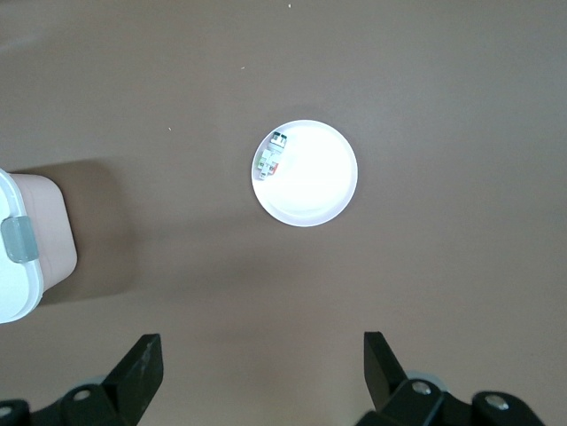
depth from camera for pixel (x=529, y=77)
58.1 centimeters.
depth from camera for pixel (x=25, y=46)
59.4 centimeters.
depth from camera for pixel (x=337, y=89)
59.2 centimeters.
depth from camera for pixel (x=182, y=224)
63.1 centimeters.
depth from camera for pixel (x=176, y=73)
59.4 centimeters.
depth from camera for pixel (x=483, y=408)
9.3 centimeters.
